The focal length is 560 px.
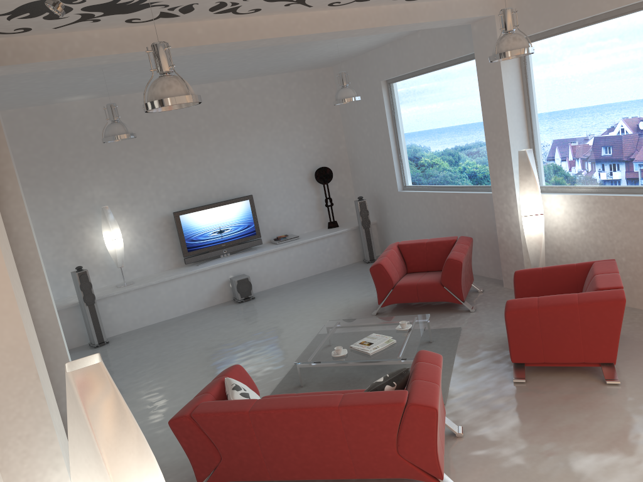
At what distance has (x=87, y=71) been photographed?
6.17m

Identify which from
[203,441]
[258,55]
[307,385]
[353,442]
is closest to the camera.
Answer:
[353,442]

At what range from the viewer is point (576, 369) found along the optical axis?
15.7ft

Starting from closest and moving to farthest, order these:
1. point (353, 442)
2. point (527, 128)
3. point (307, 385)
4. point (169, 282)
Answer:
1. point (353, 442)
2. point (307, 385)
3. point (527, 128)
4. point (169, 282)

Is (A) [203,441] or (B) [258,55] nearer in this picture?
(A) [203,441]

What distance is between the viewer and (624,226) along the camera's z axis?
18.8 ft

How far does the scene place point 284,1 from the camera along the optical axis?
4714 mm

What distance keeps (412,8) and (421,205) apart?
3.56m

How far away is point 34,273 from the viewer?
4.46 metres

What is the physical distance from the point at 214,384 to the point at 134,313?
4738mm

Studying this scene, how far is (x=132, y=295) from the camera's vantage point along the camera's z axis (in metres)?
8.39

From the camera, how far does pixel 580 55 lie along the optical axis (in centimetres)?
582

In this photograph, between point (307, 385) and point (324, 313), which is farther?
point (324, 313)

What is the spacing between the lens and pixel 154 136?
8.90 m

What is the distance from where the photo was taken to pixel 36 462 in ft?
6.58

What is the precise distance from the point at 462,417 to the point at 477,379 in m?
0.65

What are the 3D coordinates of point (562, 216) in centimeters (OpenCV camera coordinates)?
(276, -28, 637)

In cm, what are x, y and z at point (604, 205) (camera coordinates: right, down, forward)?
(298, -37, 586)

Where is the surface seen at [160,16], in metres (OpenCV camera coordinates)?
(-1.29, -1.80, 4.45)

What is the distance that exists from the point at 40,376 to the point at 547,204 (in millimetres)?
5883

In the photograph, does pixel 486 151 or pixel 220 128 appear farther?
pixel 220 128

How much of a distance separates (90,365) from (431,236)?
291 inches

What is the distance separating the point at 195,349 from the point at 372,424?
13.6 feet
